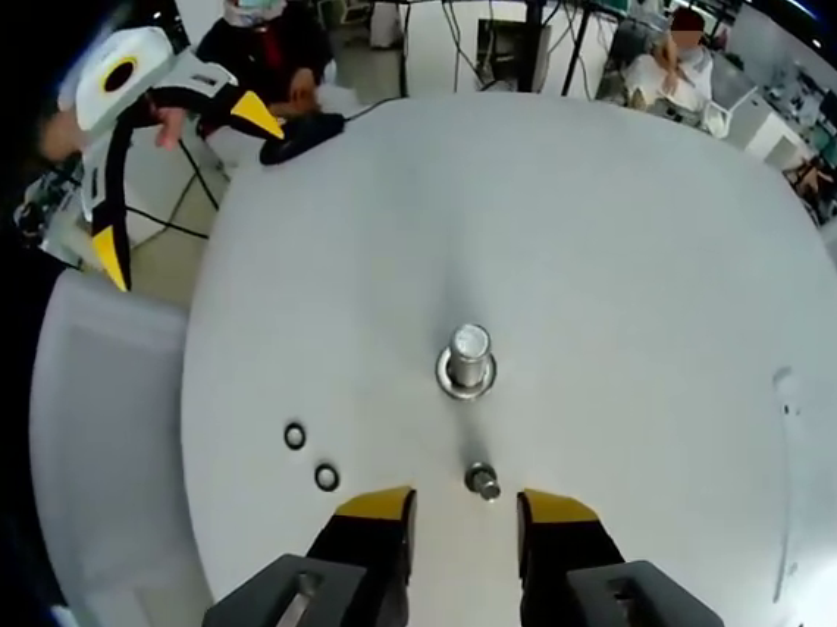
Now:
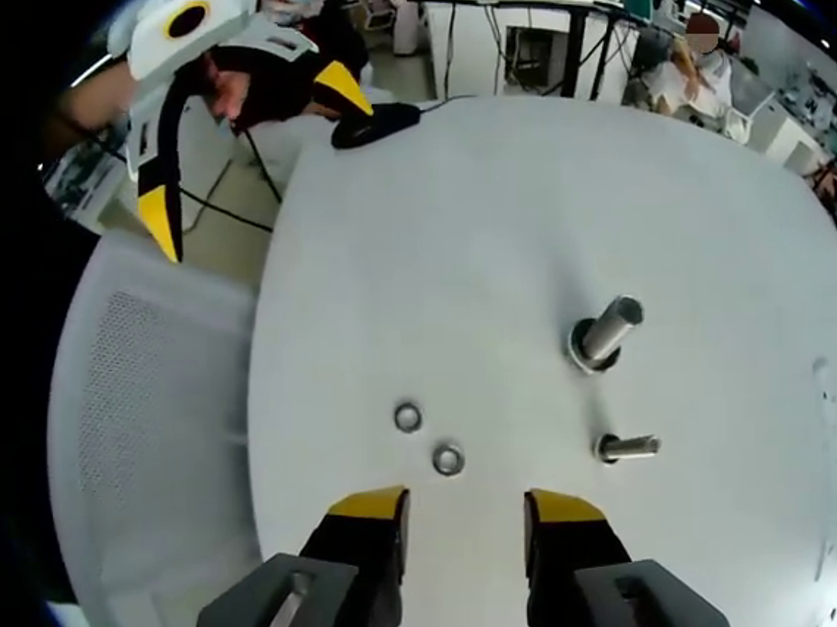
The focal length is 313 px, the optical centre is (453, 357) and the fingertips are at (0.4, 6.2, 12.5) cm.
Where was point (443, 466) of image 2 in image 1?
[323, 482]
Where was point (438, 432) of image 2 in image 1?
[318, 450]
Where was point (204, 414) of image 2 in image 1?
[149, 427]
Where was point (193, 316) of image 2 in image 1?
[137, 342]
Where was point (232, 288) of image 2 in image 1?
[169, 314]
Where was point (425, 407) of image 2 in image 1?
[308, 427]
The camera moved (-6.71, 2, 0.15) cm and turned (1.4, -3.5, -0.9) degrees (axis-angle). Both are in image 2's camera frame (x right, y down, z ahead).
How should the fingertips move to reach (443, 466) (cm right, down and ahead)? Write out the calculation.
In image 1: (323, 482)
Lens distortion: too large to triangulate
Estimated depth ≈ 18.1 cm
Right of the camera ≈ -0.6 cm
Down from the camera ≈ 6.6 cm
From the fingertips = (right, down, depth) − fingertips = (-0.6, 6.6, 18.1) − (0.4, 6.2, 12.5) = (-1.0, 0.4, 5.6) cm
If I closed now, would that point be between the fingertips? no
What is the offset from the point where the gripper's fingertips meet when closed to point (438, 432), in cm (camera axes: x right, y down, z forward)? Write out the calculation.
In image 1: (318, 450)
Lens distortion: too large to triangulate
Estimated depth ≈ 18.8 cm
Right of the camera = (x − centre x) × depth / focal length = (438 − 453) × 18.8 / 313 = -0.9 cm
Down from the camera = (y − centre y) × depth / focal length = (432 − 357) × 18.8 / 313 = 4.5 cm
From the fingertips = (right, down, depth) − fingertips = (-0.9, 4.5, 18.8) − (0.4, 6.2, 12.5) = (-1.3, -1.7, 6.3) cm
If I closed now, would that point be between the fingertips? no
